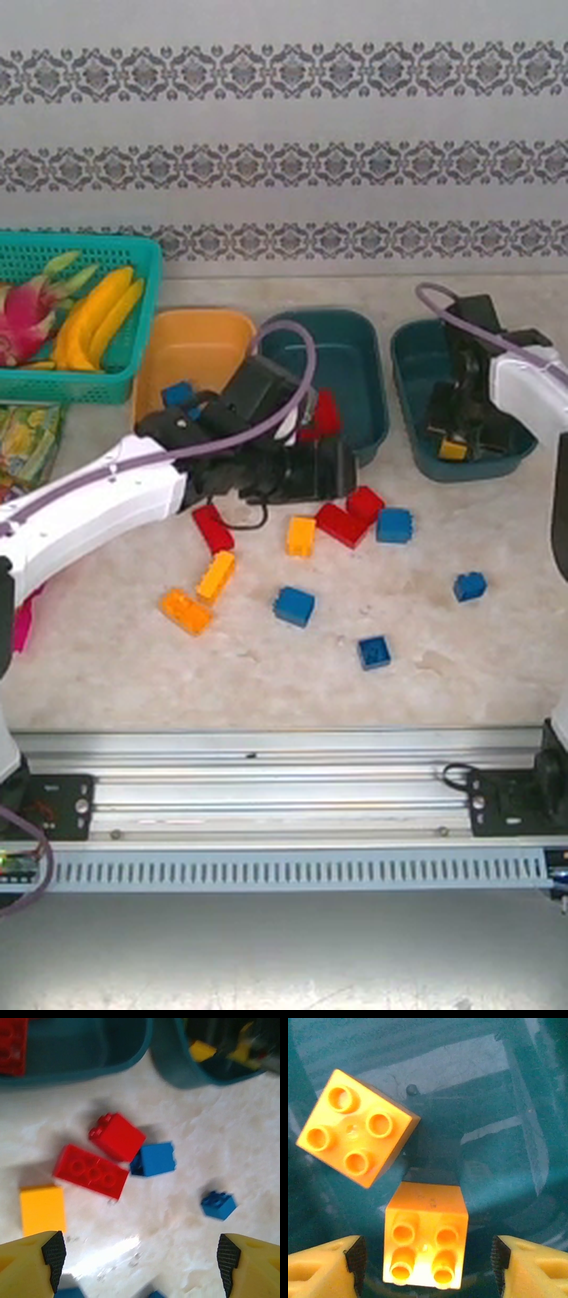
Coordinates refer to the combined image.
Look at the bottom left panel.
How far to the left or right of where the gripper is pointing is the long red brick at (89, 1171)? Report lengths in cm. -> left: 4.7 cm
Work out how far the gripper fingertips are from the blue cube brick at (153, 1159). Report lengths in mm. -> roughly 141 mm
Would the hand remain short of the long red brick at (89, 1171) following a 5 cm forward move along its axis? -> yes
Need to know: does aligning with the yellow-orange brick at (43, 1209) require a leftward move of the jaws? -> yes
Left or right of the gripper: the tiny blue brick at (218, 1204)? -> right
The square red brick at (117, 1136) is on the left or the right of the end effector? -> left
